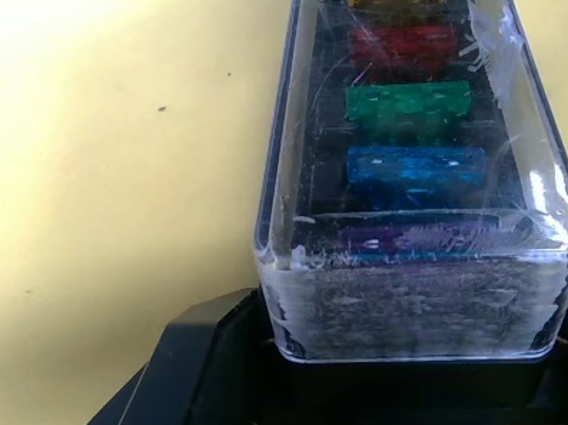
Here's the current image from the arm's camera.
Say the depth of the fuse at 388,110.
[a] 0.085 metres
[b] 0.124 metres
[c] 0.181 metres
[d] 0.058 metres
[a]
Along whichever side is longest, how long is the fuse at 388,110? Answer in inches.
0.7 inches
